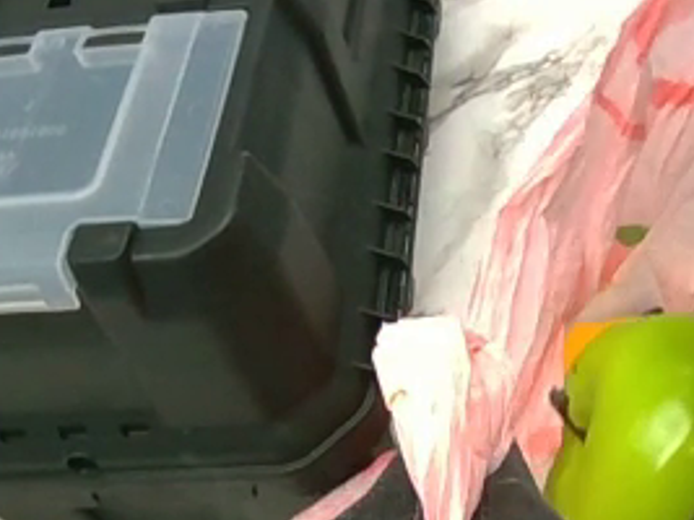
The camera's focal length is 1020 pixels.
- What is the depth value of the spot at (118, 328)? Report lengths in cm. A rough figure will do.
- 33 centimeters
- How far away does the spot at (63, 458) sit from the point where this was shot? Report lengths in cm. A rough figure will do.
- 39 centimeters
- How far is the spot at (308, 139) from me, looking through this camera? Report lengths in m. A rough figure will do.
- 0.39 meters
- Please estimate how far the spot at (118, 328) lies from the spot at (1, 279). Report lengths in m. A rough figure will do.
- 0.04 meters
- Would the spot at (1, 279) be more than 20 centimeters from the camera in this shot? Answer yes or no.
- Yes
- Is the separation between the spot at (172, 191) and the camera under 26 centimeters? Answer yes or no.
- No
